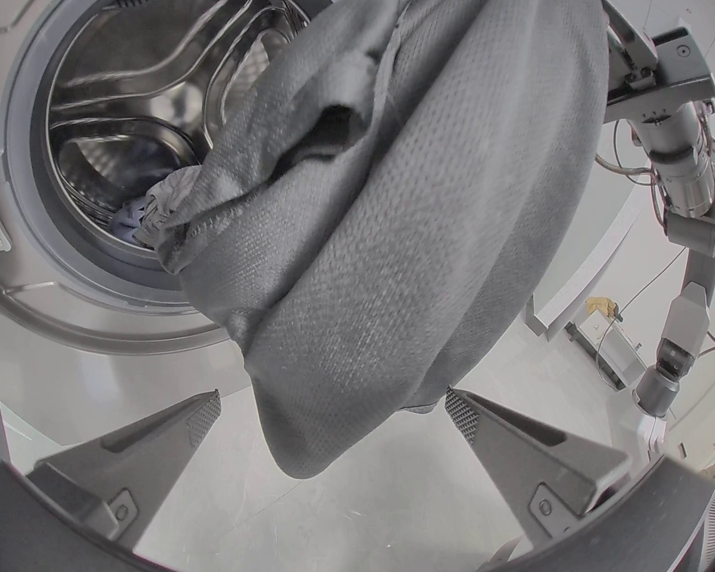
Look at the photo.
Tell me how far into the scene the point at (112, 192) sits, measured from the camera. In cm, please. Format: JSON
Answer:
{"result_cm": 27}
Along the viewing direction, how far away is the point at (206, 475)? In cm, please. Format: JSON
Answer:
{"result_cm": 30}
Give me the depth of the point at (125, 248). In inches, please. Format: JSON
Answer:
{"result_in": 7}
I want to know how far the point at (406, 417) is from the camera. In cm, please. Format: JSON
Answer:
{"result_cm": 60}
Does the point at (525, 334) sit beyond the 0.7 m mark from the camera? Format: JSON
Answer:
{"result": true}
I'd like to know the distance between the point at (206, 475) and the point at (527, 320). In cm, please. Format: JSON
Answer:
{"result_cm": 195}
